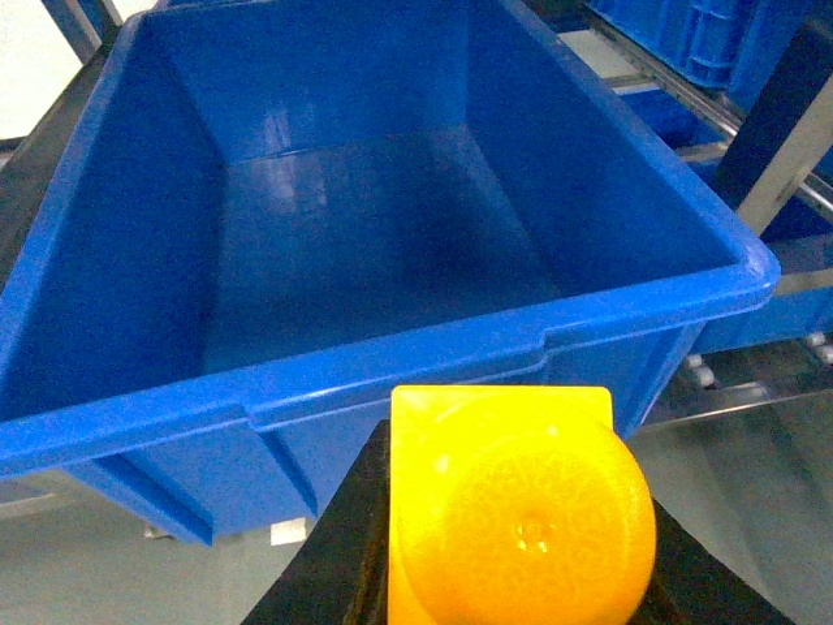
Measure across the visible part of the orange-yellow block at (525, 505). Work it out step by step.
Physical size ≈ 3.2 cm
Endpoints: (391, 505), (651, 505)
Size in the image = 651 - 391 = 260 px
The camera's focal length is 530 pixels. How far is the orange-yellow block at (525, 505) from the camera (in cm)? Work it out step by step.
Distance = focal length × physical size / size in the image = 530 × 3.2 / 260 = 6.5 cm
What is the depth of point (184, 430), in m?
0.202
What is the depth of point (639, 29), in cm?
81.3
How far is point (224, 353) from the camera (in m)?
0.444
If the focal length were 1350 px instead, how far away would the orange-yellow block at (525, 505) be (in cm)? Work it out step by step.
Distance = focal length × physical size / size in the image = 1350 × 3.2 / 260 = 16.6 cm
